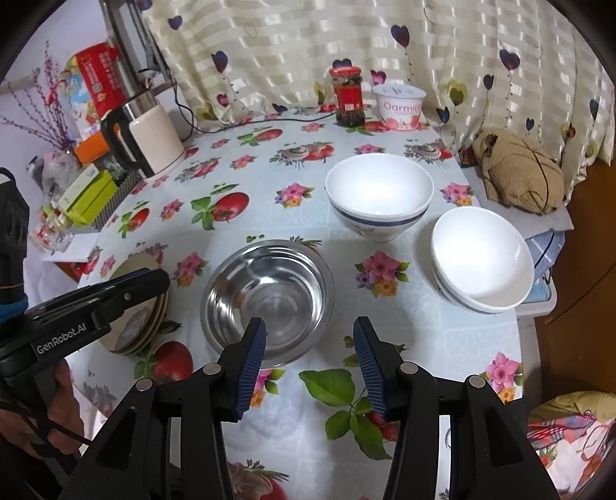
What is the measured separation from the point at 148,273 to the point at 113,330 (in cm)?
20.5

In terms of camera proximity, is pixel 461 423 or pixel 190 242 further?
pixel 190 242

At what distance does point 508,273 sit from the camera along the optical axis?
175 mm

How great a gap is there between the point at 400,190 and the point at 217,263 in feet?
0.794

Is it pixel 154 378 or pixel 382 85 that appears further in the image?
pixel 382 85

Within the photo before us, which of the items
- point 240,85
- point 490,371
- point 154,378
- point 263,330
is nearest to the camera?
point 263,330

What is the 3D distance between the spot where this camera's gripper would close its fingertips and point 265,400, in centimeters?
11.6

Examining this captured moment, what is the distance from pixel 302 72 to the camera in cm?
46.1

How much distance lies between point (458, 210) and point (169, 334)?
351 mm

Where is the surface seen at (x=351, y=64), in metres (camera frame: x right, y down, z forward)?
(0.102, -0.459, 0.401)

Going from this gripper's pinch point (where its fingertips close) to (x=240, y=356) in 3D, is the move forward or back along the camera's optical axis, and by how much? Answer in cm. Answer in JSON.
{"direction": "back", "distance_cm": 4.3}

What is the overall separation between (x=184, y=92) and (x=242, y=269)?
586 mm

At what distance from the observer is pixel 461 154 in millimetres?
543

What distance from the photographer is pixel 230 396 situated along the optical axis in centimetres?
6.6

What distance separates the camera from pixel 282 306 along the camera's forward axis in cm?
24.2

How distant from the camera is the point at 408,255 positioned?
248 mm

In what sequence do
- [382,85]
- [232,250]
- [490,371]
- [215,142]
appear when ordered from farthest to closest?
[215,142], [382,85], [232,250], [490,371]

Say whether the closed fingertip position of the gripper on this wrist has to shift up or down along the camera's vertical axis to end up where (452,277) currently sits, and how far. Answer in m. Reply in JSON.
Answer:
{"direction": "up", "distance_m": 0.021}

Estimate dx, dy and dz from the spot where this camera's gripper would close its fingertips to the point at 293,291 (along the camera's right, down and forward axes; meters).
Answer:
(-0.015, -0.005, 0.120)

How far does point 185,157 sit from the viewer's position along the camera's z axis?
53.7 centimetres

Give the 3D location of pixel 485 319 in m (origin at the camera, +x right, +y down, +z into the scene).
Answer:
(0.182, 0.059, 0.186)

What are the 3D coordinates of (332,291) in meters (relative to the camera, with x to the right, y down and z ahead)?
(0.022, 0.025, 0.199)

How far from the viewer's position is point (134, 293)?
4.85 inches

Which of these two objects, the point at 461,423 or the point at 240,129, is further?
the point at 240,129

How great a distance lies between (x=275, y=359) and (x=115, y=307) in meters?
0.123

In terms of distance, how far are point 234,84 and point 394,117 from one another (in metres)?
0.409

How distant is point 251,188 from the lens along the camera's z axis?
0.372 m
